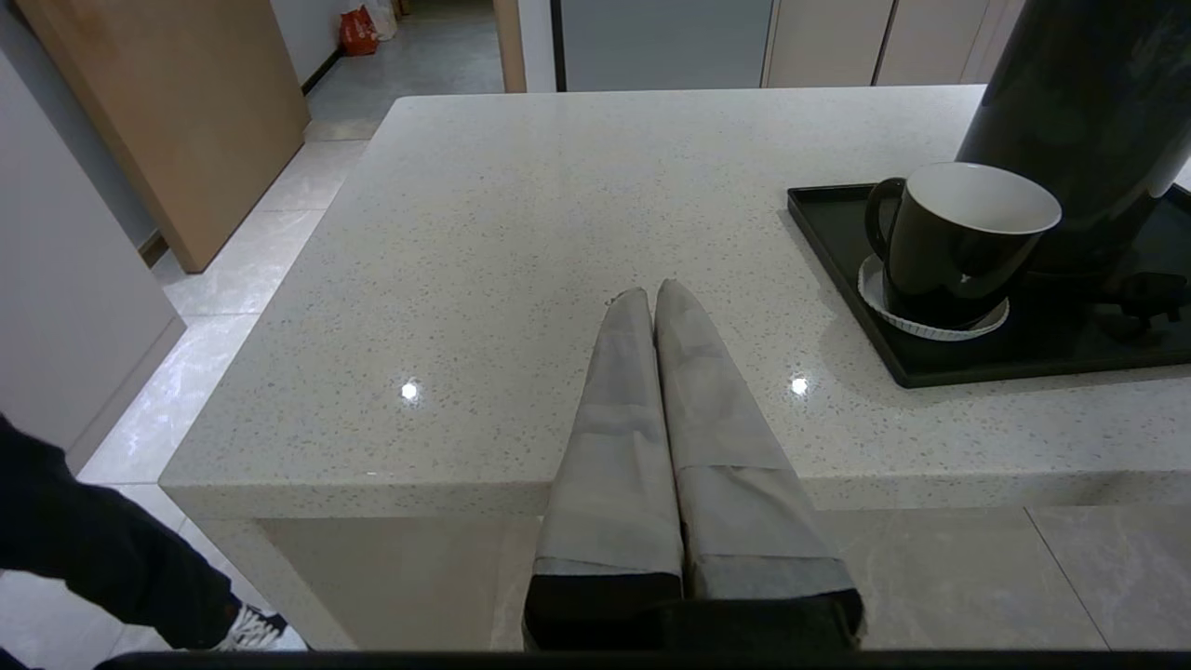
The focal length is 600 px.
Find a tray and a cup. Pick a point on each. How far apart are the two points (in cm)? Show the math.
Tray: pixel (1061, 336), depth ≈ 41.9 cm
Cup: pixel (973, 217), depth ≈ 38.1 cm
Gap across the image ≈ 11.5 cm
Depth gap = 41.9 - 38.1 = 3.8 cm
Total distance = sqrt(gap across the image^2 + depth gap^2) = sqrt(11.5^2 + 3.8^2) = 12.1 cm
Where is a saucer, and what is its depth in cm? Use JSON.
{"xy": [870, 285], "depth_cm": 44.7}
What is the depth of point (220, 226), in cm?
178.4
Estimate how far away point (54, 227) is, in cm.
115.5
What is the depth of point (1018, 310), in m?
0.44
